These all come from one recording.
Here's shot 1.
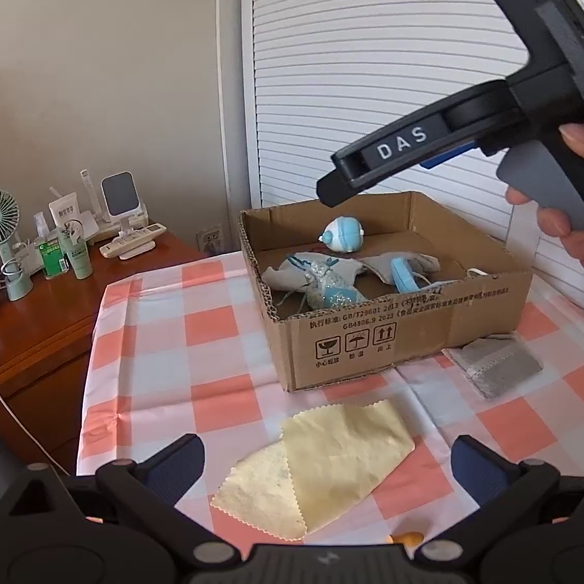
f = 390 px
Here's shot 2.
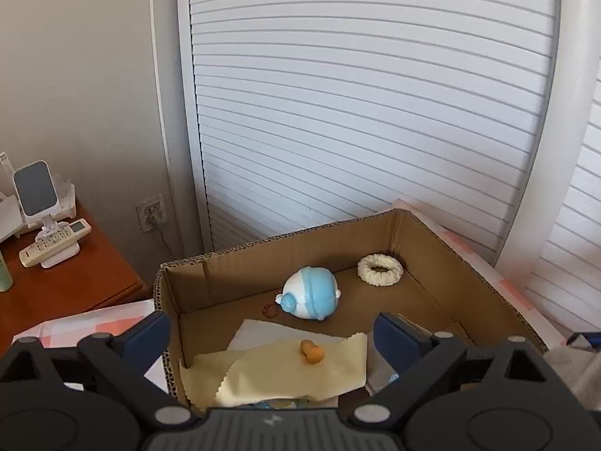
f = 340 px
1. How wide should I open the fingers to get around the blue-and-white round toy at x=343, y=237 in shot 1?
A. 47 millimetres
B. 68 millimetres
A.
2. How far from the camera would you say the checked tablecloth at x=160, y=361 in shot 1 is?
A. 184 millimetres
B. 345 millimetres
B.
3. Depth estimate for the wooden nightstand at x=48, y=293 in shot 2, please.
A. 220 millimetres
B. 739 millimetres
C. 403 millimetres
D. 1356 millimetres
C.
